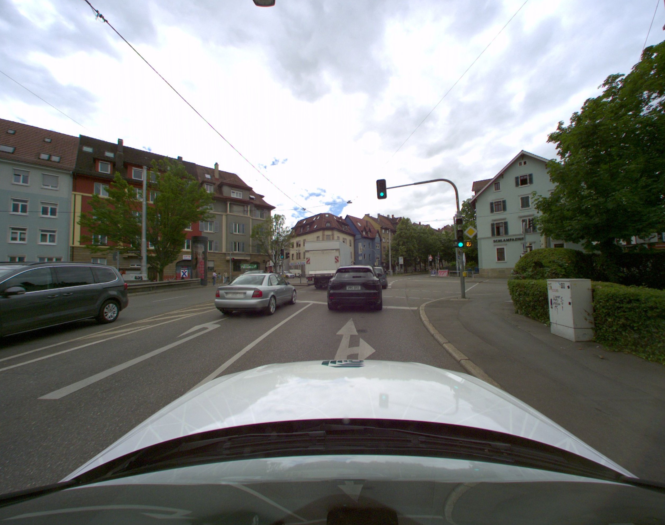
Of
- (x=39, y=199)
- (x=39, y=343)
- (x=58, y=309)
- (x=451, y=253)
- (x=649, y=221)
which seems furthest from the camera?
(x=451, y=253)

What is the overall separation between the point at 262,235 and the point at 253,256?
17.0 feet

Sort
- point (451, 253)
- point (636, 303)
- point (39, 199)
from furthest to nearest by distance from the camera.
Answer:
point (451, 253), point (39, 199), point (636, 303)

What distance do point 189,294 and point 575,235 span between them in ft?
63.6

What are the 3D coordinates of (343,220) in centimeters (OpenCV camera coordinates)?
(317, -1142, 7097)

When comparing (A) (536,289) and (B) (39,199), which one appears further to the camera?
(B) (39,199)

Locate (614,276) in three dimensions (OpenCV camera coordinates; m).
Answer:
(9.99, 0.50, 8.83)

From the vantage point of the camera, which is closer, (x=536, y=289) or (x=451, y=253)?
(x=536, y=289)

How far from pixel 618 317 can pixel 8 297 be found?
1073 cm

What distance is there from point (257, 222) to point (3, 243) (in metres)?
29.8

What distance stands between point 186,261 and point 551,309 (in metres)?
44.9

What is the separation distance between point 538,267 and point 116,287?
1240cm

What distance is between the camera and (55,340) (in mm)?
5479

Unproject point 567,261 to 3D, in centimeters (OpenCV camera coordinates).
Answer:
(651, -2, 694)

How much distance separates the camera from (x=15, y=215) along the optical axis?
29.9m

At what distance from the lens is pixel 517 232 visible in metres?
33.5

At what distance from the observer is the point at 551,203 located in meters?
8.74

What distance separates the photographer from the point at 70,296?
6.27m

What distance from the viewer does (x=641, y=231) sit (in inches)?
268

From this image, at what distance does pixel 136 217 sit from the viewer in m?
20.7

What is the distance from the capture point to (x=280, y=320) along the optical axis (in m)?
7.23

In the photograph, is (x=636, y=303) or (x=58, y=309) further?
(x=58, y=309)

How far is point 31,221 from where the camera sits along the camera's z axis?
3067 cm
